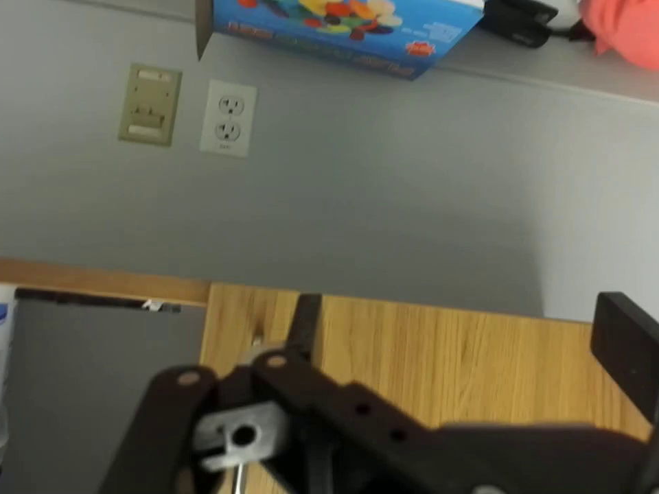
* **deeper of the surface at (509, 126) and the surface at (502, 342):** surface at (509, 126)
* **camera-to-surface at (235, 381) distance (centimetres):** 11.8
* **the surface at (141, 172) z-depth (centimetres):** 71.7
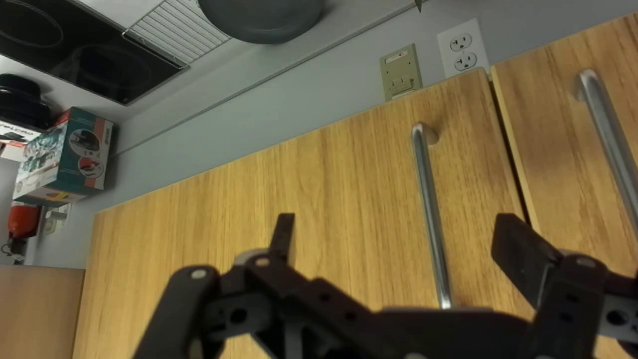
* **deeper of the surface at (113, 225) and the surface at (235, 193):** surface at (113, 225)
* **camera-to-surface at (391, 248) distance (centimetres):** 22.3
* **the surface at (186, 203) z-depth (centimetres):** 34.4
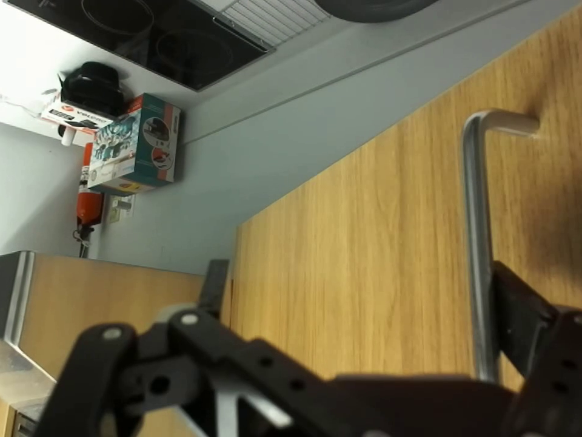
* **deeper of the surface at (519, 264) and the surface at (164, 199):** surface at (164, 199)
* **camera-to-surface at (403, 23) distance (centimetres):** 88.9
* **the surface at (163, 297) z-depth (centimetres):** 46.3
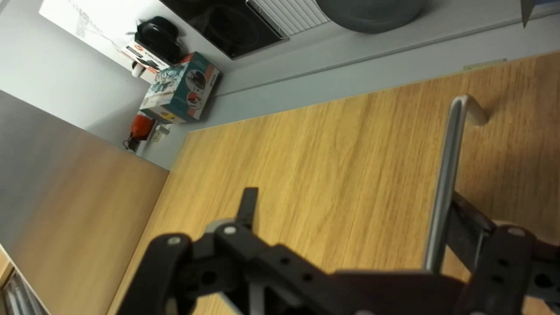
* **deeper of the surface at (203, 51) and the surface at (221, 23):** surface at (203, 51)
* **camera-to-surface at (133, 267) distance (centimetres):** 39.9
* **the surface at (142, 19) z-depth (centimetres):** 118.4
